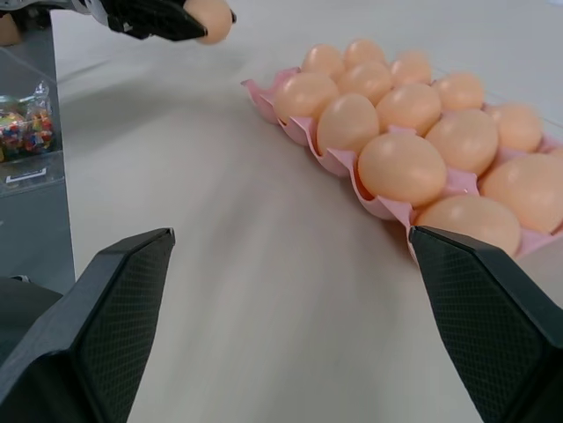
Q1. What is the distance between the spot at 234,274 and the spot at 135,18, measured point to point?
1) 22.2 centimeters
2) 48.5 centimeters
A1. 1

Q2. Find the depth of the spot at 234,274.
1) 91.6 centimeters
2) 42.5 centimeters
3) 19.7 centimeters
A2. 3

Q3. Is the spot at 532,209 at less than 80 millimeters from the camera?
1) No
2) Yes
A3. 1

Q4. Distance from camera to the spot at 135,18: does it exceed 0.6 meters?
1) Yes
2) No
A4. 2

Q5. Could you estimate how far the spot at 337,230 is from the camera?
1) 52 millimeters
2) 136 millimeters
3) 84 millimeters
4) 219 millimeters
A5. 4

